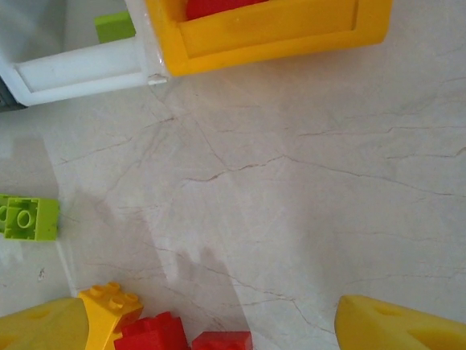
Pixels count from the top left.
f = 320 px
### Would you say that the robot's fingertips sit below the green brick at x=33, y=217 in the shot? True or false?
True

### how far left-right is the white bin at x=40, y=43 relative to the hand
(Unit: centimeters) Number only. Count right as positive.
-12.9

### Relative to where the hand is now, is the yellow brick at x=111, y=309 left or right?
left

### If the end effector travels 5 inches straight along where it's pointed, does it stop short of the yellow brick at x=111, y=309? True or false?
False

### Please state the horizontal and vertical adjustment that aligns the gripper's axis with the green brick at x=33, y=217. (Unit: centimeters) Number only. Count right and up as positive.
[-12.9, -4.5]

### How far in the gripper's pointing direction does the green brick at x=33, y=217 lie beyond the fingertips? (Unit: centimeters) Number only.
13.1

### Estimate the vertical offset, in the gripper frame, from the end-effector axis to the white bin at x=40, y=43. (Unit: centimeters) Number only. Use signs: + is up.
7.0

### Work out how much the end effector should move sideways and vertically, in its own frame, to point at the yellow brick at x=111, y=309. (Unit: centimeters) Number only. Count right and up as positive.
[-5.9, -7.5]

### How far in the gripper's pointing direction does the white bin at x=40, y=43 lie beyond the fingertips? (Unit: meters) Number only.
0.197

